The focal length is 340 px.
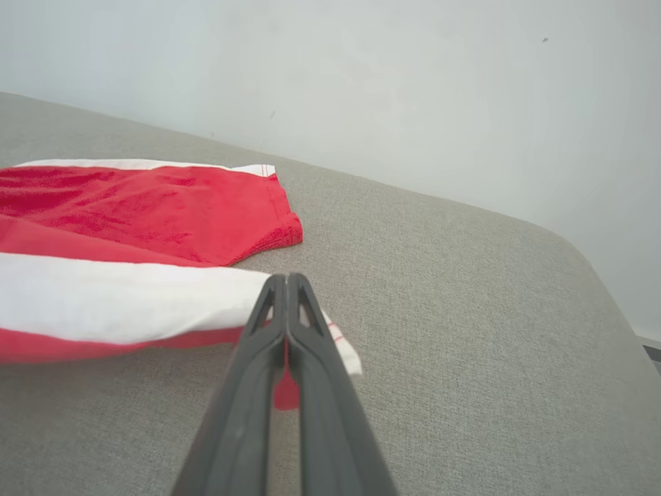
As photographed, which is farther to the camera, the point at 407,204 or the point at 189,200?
the point at 407,204

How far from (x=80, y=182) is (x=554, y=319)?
490 millimetres

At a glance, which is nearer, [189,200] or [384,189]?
[189,200]

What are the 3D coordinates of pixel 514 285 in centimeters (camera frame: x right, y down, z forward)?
(19.2, 4.0, 36.5)

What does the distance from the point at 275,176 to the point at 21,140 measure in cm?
30.8

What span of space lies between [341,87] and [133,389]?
543 mm

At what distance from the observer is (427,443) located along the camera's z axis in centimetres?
21.6

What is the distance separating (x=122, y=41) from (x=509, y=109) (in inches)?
26.33

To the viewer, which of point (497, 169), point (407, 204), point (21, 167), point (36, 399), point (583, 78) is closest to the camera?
point (36, 399)

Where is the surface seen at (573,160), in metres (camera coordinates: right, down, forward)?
(0.402, -0.143, 0.593)

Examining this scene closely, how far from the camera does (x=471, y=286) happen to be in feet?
1.124

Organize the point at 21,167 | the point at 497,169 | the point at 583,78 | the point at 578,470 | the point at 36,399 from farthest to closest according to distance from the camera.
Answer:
the point at 497,169
the point at 583,78
the point at 21,167
the point at 578,470
the point at 36,399

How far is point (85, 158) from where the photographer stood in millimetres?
360

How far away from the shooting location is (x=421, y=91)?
56.7 cm

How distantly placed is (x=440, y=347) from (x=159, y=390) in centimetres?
21.4

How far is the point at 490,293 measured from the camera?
0.343 metres

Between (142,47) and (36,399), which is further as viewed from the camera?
(142,47)

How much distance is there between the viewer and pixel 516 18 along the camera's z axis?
19.75 inches

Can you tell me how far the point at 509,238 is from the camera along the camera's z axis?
1.459ft

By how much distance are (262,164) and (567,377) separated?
39.9 centimetres

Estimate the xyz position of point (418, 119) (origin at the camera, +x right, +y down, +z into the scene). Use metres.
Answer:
(0.146, -0.215, 0.591)

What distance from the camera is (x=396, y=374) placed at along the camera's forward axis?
247 mm

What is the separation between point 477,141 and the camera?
59.8 centimetres
